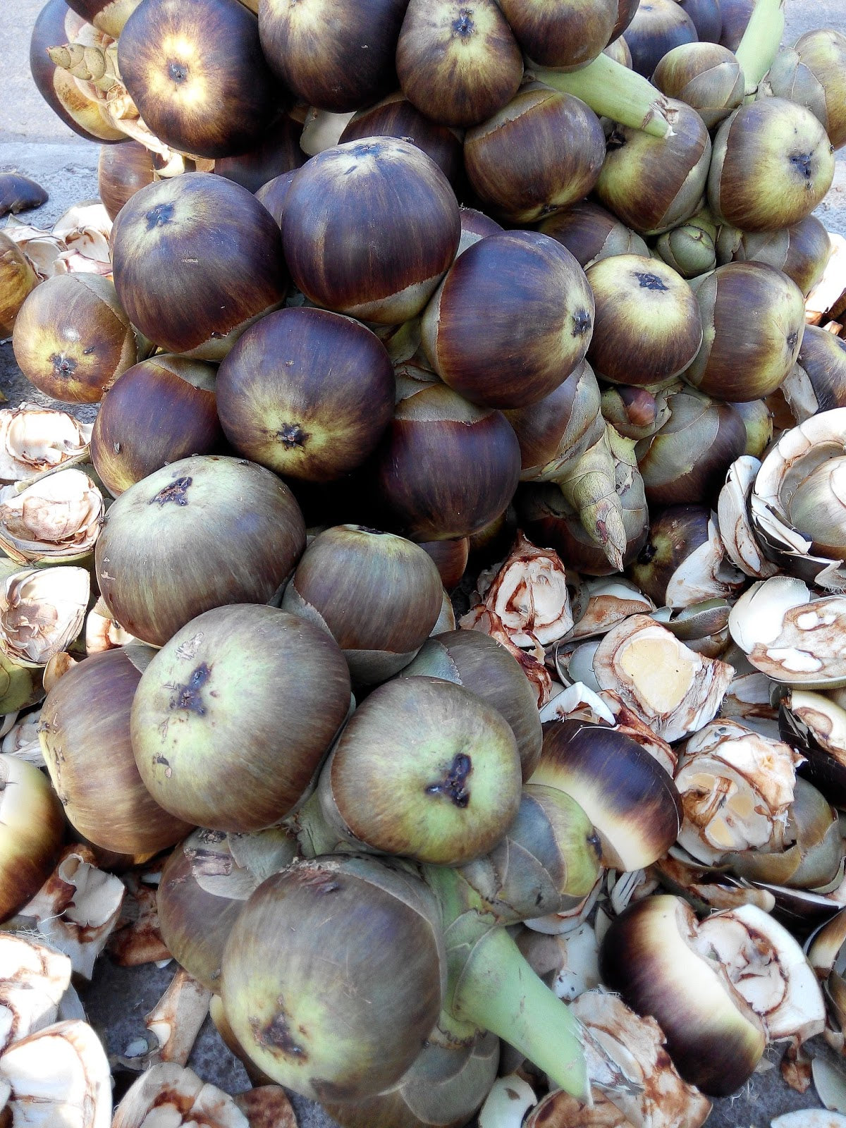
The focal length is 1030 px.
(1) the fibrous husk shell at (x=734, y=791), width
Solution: 73 mm.
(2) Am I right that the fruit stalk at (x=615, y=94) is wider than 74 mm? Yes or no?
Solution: No.
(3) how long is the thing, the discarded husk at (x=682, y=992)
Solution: 97 mm.
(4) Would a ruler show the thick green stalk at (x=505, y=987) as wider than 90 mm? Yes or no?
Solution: No.
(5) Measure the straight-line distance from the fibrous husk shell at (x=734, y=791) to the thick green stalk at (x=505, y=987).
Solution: 198 mm.
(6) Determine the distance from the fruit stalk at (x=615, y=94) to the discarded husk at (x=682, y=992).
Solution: 480 mm.
